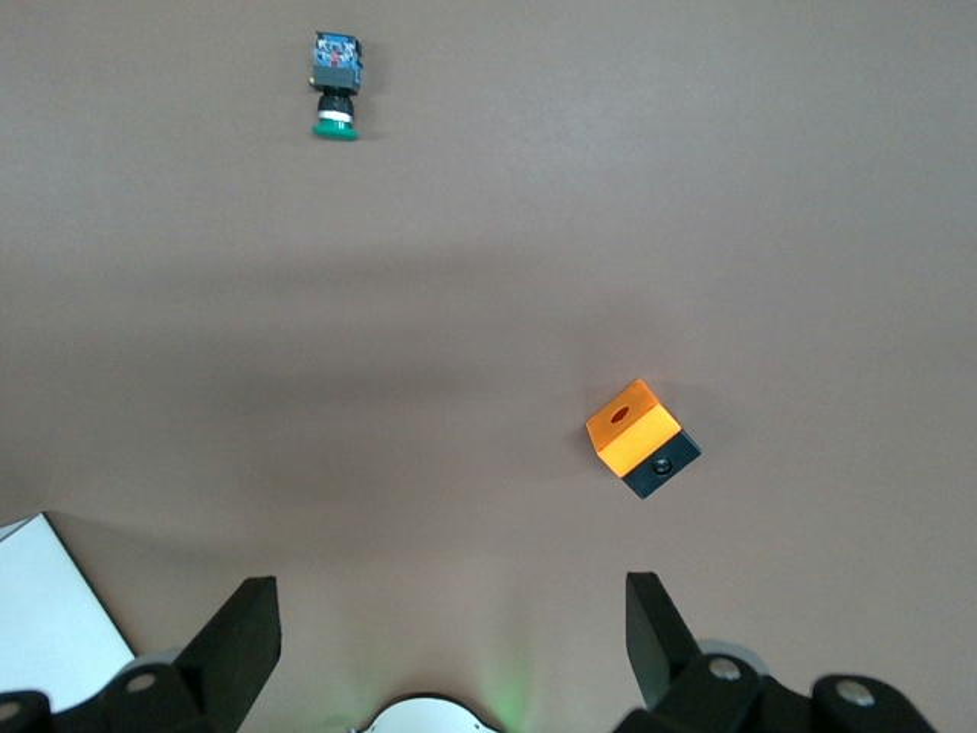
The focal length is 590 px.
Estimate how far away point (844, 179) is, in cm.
53.5
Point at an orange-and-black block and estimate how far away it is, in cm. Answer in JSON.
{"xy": [643, 443], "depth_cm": 53.1}
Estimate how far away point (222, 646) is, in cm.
11.7
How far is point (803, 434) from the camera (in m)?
0.61
